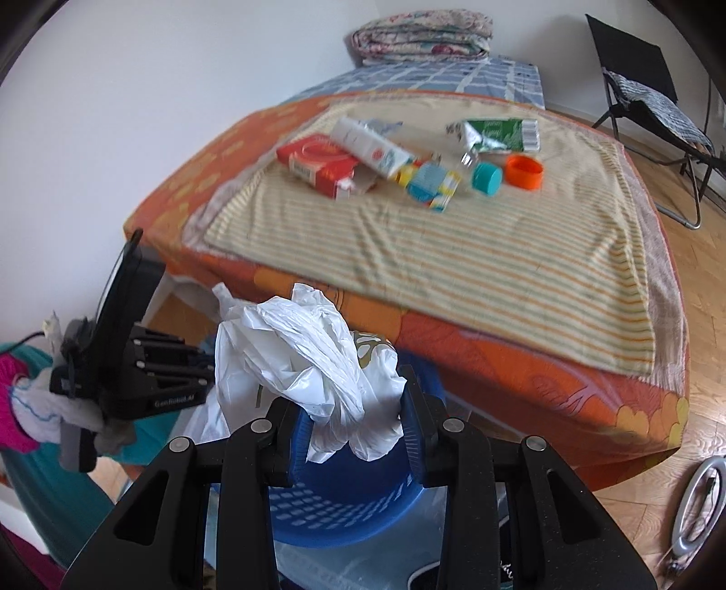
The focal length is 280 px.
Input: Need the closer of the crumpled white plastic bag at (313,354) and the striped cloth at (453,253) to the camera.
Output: crumpled white plastic bag
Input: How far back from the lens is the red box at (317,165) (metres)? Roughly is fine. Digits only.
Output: 0.30
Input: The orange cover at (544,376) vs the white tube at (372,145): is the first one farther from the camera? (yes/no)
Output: no
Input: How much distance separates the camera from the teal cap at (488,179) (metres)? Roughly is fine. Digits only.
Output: 0.22
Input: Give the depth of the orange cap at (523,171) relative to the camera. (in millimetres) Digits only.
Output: 262
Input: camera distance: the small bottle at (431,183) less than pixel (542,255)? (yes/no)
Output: no
